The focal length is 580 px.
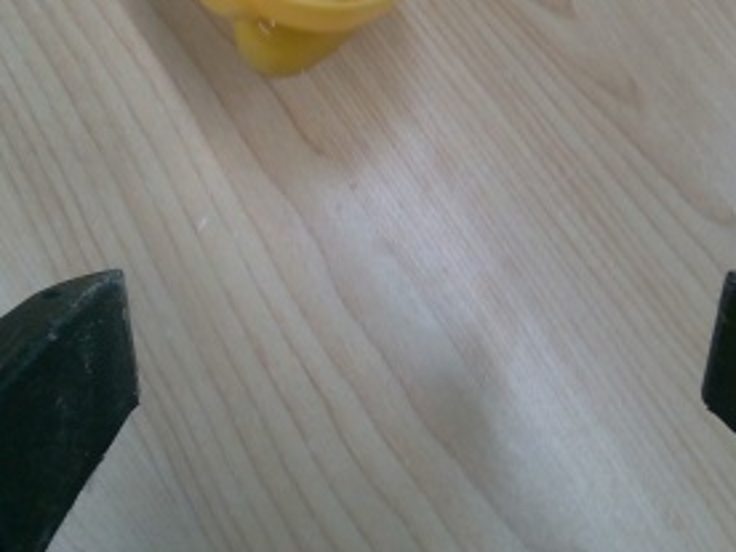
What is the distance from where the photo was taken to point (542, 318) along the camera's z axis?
0.167m

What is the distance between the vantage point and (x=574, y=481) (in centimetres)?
16.0

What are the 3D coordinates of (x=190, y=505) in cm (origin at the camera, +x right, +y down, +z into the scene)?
(-4.7, 6.0, 15.5)

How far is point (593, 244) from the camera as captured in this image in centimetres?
17.2

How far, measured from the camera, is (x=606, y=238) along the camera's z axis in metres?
0.172

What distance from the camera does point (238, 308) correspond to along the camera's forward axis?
16.4 cm

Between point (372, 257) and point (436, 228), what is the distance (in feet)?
0.069

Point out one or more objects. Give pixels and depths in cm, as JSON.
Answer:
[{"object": "yellow bowl", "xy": [302, 1], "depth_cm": 12.5}]

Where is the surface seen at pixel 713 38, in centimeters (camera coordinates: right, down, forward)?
(11.3, -7.8, 18.5)

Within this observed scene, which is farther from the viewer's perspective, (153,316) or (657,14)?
(657,14)

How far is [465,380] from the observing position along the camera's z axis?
16.3 cm

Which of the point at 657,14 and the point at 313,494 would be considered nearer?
the point at 313,494

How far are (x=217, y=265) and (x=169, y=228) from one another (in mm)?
18

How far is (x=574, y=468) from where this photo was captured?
16.1cm

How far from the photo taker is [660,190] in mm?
176

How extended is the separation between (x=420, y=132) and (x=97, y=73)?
0.100 metres

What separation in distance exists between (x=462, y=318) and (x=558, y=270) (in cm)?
3.2

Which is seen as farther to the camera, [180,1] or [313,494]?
[180,1]
